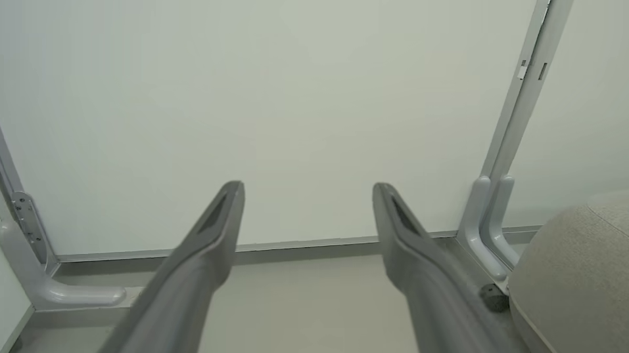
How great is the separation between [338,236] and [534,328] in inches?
15.75

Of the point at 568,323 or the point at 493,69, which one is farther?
the point at 493,69

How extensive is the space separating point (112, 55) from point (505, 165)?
2.714ft

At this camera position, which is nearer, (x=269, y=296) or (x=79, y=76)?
(x=79, y=76)

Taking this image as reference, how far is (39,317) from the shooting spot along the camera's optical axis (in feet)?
1.939

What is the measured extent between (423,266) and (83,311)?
0.739 metres

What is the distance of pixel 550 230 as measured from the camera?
0.543 m

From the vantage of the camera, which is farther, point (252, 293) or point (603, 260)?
point (252, 293)

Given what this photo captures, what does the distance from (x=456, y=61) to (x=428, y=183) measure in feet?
0.872

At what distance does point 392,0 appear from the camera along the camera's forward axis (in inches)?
21.34

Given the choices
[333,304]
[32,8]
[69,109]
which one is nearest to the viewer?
[32,8]

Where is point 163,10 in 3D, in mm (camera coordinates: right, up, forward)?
(-230, 256, 476)

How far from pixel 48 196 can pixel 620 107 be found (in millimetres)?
1239

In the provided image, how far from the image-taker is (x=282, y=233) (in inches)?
28.71

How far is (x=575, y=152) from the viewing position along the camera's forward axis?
78.7cm

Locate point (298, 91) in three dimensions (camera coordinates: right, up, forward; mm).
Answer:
(-29, 154, 582)

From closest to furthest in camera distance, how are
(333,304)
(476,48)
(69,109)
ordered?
(69,109) → (476,48) → (333,304)

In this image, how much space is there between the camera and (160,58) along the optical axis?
0.507 m

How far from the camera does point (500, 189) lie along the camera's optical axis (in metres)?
0.782

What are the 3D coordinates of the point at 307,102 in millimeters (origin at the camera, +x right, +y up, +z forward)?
(-12, 138, 595)

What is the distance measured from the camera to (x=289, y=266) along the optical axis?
0.786 meters

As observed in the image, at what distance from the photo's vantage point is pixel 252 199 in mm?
668

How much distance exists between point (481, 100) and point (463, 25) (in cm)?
16.0
